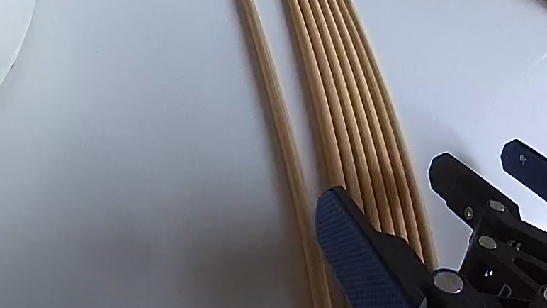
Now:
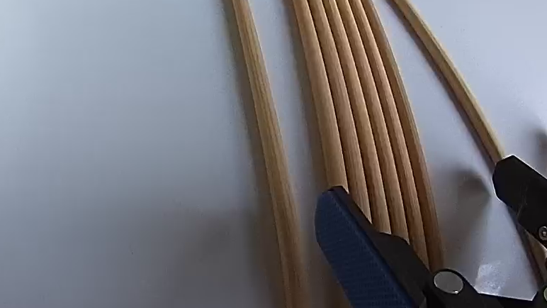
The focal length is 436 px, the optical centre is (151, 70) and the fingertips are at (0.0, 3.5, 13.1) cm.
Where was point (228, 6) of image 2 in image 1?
[246, 31]
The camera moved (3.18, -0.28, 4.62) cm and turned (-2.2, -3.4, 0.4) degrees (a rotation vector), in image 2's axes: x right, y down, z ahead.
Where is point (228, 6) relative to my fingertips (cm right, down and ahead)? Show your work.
Match in image 1: (246, 31)
Lens distortion: small
Without the rotation = (246, 31) rotated by (2.2, 3.4, -0.4) degrees = (274, 13)
Disparity in x = 274 - 228 = 46 px
Pixels from centre = 274 - 151 = 123 px
Depth = (focal length * move right - pixels from centre * move ahead) / disparity = (436 * 3.18 - 123 * 4.62) / 46 = (1386.48 - 568.26) / 46 = 818.22 / 46 = 17.8 cm
Right of the camera = (x - centre x) * depth / focal length = (228 - 151) * 17.8 / 436 = 3.1 cm
Down from the camera = (y - centre y) * depth / focal length = (6 - 70) * 17.8 / 436 = -2.6 cm
Offset = (right, down, depth) - fingertips = (3.1, -2.6, 17.8) - (0.0, 3.5, 13.1) = (3.1, -6.1, 4.7) cm
Is that point where the fingertips would close? no
